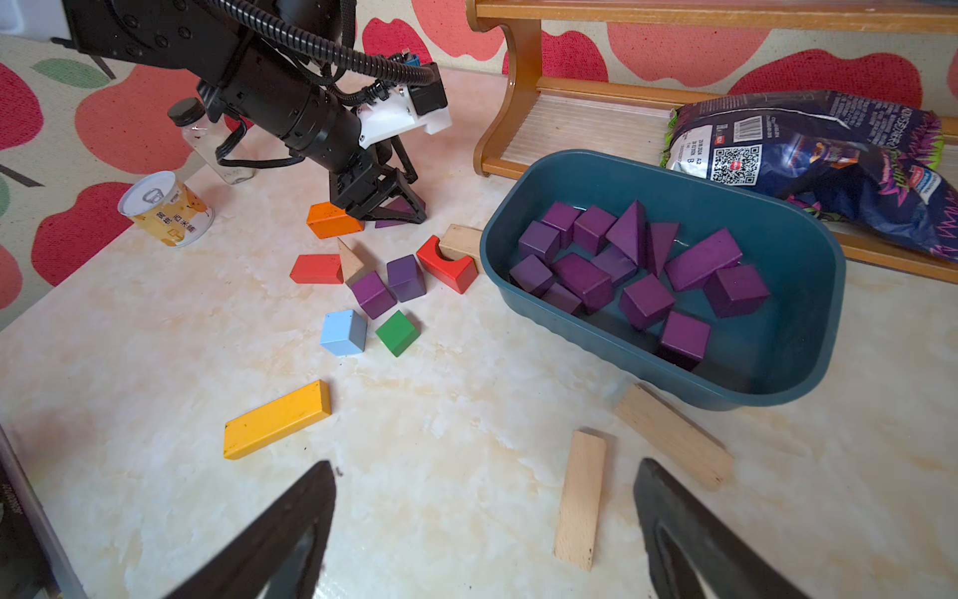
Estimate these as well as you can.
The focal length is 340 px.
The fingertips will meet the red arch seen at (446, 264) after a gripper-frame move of 3.7 centimetres left, 4.2 centimetres down and 24.6 centimetres forward.
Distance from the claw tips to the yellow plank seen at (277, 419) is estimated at 27.6 centimetres.
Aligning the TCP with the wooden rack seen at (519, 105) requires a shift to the right.
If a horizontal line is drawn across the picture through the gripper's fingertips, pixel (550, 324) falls above it.
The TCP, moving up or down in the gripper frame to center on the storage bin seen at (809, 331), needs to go 3.5 centimetres down.
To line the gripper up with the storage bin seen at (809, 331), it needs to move 21.5 centimetres right.
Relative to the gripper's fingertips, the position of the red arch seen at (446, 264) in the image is higher.
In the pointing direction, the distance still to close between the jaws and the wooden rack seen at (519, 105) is 43.6 centimetres.
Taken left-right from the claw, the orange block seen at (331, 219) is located 18.2 centimetres left.
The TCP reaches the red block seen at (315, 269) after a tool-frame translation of 19.0 centimetres left, 6.4 centimetres down and 28.3 centimetres forward.
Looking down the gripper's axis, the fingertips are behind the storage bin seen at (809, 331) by 12.6 centimetres.
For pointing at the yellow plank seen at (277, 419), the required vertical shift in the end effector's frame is down.
